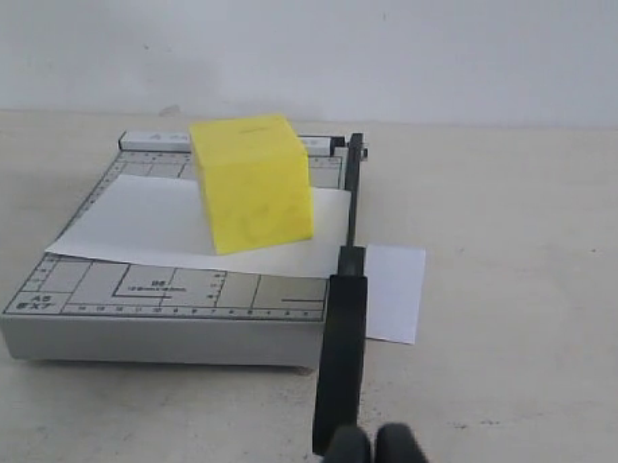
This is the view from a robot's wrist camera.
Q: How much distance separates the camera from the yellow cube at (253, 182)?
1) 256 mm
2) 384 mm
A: 2
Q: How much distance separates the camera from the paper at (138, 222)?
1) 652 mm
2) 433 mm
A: 2
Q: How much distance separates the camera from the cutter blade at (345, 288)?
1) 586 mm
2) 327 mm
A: 2
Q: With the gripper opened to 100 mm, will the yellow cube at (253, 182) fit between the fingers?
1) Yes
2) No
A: 1
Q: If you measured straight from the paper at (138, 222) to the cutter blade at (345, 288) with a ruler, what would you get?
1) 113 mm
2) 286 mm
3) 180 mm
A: 3
